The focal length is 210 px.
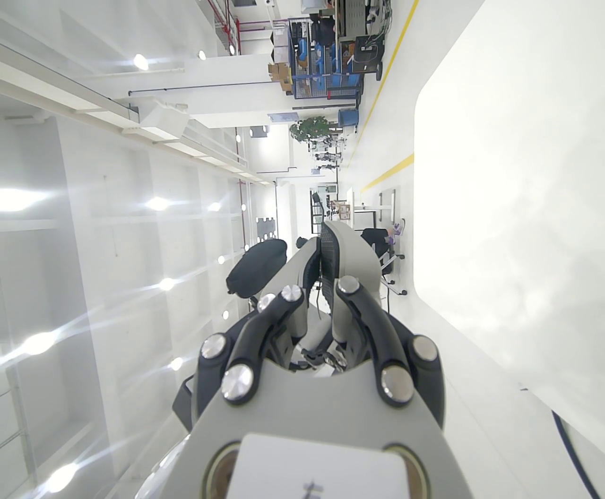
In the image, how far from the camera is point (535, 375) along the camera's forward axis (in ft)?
0.89

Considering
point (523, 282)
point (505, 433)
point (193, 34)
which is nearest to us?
point (523, 282)

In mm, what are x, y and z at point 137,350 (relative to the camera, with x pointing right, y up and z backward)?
(-3574, -2279, -4111)

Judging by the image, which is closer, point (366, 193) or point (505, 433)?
point (505, 433)

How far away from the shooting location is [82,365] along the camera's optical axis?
11.275 ft

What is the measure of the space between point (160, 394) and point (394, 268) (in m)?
5.38

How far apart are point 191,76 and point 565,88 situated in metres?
6.35

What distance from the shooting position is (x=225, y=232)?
22.714 ft

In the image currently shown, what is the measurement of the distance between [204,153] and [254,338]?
6567 millimetres

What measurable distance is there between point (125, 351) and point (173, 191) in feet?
11.57

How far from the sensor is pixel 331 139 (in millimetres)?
6204

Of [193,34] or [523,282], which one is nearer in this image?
[523,282]

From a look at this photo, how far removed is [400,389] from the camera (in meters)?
0.06

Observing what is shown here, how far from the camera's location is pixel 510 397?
1.12 m

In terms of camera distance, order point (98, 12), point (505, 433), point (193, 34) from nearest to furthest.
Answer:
point (505, 433) → point (98, 12) → point (193, 34)

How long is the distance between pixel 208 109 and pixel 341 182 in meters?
4.21

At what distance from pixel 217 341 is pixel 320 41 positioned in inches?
203.80

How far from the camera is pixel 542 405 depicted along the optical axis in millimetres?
948

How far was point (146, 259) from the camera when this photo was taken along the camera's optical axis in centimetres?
454.7

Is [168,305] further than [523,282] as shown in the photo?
Yes

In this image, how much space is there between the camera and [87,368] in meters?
3.48

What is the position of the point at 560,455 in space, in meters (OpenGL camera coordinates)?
(1.001, -0.927, -0.858)

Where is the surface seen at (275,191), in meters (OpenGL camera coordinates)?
(-1.610, 1.518, -7.571)
